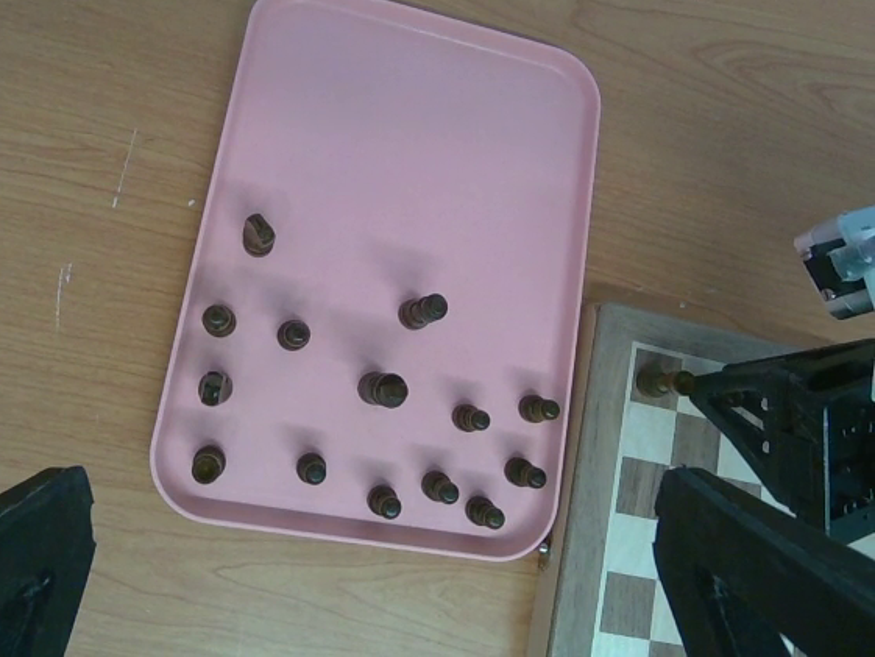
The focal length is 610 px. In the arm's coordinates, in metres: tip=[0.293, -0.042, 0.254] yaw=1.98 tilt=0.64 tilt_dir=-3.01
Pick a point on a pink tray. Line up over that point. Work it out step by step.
Pink tray: at (423, 113)
Where the gripper would land: (287, 427)
Error right in the image ≈ 0.078 m
Error up in the image ≈ 0.185 m
Image right, in the arm's axes = (cos(yaw), sin(yaw)) = (cos(1.98), sin(1.98)) = (-0.398, 0.917)
Image up, in the arm's axes = (-sin(yaw), cos(yaw)) = (-0.917, -0.398)
Move = error right × image right + error up × image up = 0.078 × (-0.398, 0.917) + 0.185 × (-0.917, -0.398) = (-0.201, -0.002) m
New position = tip + move = (0.293, -0.042) + (-0.201, -0.002) = (0.092, -0.044) m
Distance to move = √((-0.201)² + (-0.002)²) = 0.201 m
Lined up before moving (within 0.02 m)? 0.201 ≥ 0.02, so no
